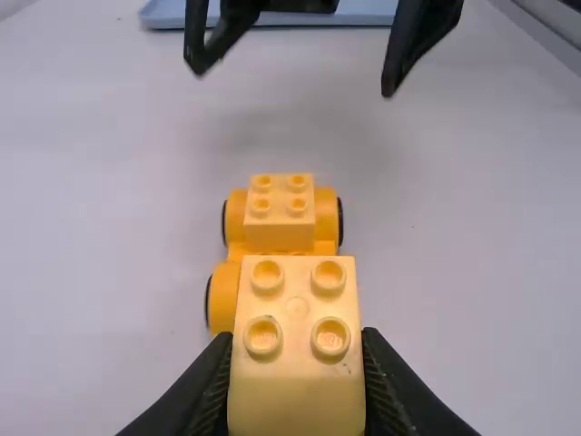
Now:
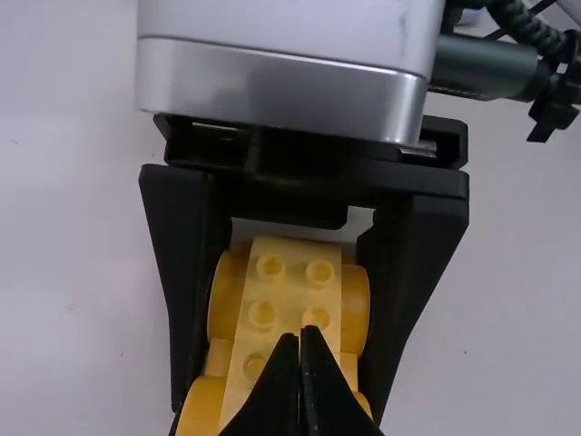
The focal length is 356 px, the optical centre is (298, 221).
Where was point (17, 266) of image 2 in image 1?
[103, 209]
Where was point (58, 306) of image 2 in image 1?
[131, 228]
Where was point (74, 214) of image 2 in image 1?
[137, 179]
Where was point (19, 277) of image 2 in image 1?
[105, 215]
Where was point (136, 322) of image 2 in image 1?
[183, 233]
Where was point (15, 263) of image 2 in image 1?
[102, 208]
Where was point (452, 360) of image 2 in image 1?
[408, 241]
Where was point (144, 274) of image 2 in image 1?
[186, 208]
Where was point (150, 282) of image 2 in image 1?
[190, 211]
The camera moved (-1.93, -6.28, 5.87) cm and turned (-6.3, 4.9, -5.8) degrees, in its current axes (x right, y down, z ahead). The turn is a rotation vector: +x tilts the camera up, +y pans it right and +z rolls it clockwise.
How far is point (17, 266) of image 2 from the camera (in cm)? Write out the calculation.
Match in image 1: (103, 209)
Lens distortion: small
With the camera's turn undone = (103, 209) rotated by (6.3, -4.9, 5.8) degrees = (63, 145)
Parallax in y = 145 − 266 = -121 px
Pixels from centre = 145 − 221 = -76 px
Depth = (focal length × move down − pixels from centre × move ahead) / parallax = (356 × (-6.28) − (-76) × 5.87) / (-121) = (-2235.68 − (-446.12)) / (-121) = -1789.56 / (-121) = 14.8 cm
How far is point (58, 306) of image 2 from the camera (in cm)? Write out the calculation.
Match in image 1: (131, 228)
Lens distortion: small
With the camera's turn undone = (131, 228) rotated by (6.3, -4.9, 5.8) degrees = (93, 169)
Parallax in y = 169 − 306 = -137 px
Pixels from centre = 169 − 221 = -52 px
Depth = (focal length × move down − pixels from centre × move ahead) / parallax = (356 × (-6.28) − (-52) × 5.87) / (-137) = (-2235.68 − (-305.24)) / (-137) = -1930.44 / (-137) = 14.1 cm
